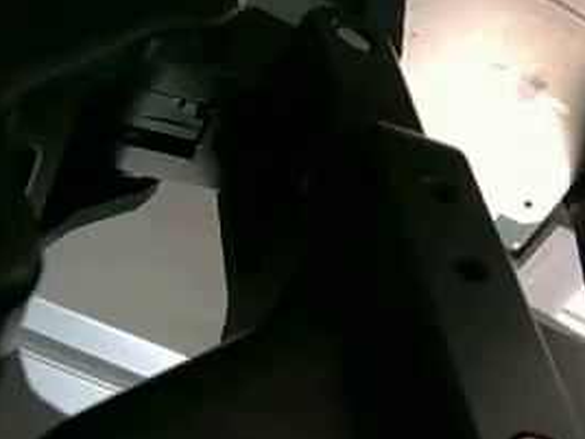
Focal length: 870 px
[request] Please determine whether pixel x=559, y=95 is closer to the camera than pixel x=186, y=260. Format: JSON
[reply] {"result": true}
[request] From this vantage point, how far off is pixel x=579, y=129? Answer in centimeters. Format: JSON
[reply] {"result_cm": 14.4}
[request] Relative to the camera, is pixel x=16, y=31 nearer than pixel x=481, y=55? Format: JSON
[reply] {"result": true}
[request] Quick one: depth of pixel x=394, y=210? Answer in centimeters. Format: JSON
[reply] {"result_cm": 8.7}
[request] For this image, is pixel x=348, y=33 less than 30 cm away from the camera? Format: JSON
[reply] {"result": true}
